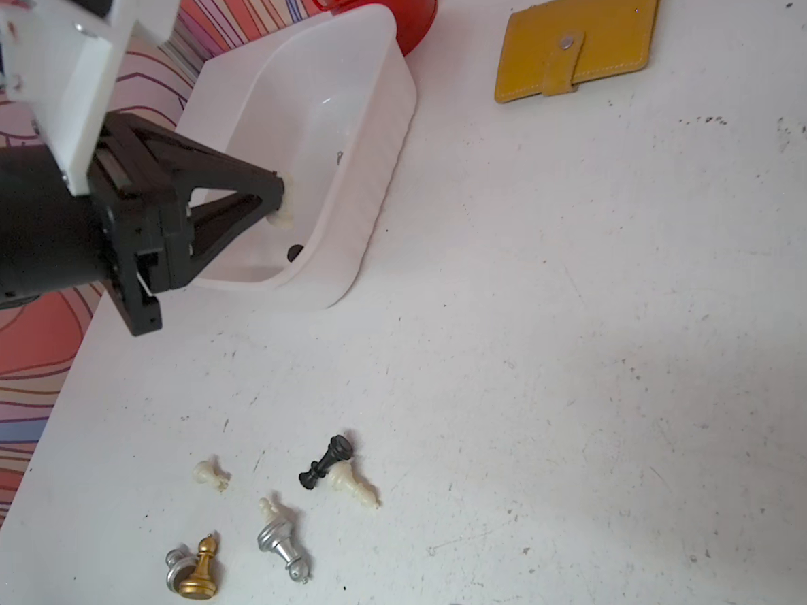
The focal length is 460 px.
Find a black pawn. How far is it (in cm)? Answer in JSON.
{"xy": [340, 450], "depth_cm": 31.0}
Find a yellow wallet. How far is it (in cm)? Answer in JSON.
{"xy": [576, 39], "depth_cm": 32.4}
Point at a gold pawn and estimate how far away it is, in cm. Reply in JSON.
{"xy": [195, 586], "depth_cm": 32.8}
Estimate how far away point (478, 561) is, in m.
0.256
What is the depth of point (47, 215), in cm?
19.4
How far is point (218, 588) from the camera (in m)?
0.342
